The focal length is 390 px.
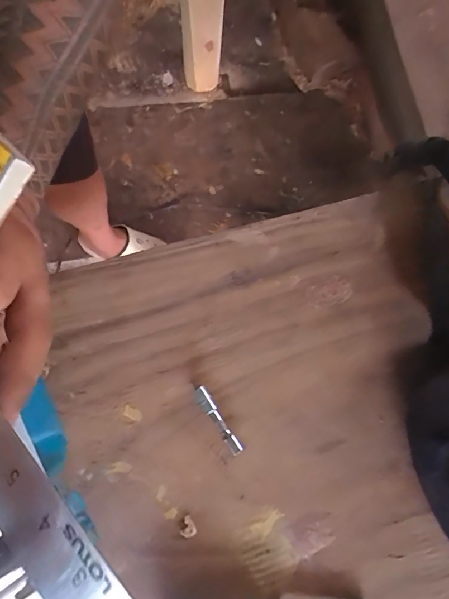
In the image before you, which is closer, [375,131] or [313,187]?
[375,131]

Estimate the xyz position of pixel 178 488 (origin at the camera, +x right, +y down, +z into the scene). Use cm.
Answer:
(-3.6, 15.1, 31.5)

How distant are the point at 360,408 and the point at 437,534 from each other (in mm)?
114

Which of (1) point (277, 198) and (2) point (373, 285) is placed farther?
(1) point (277, 198)

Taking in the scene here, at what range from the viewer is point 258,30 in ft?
4.073

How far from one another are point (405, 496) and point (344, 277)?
191 millimetres

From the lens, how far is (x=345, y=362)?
350mm

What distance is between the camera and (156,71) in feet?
3.924

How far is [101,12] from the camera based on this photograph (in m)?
0.309

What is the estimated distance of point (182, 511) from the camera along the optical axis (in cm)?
31.1

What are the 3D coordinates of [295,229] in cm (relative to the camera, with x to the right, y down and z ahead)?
(6.7, -6.7, 37.5)

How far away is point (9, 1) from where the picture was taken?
0.287 metres

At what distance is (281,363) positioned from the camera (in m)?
0.351

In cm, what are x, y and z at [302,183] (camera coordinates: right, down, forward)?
(22.6, -33.4, 113.0)

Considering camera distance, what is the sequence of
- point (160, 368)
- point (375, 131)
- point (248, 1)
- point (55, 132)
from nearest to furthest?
point (55, 132) → point (160, 368) → point (375, 131) → point (248, 1)

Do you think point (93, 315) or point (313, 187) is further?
point (313, 187)

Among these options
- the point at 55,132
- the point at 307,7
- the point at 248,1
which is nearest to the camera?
the point at 55,132

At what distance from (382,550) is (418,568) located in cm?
3.1

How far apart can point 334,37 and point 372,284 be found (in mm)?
960

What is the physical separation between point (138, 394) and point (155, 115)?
1.053 meters

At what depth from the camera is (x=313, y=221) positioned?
377 mm

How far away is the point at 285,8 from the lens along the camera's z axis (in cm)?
117.0

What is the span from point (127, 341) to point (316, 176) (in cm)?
91.7
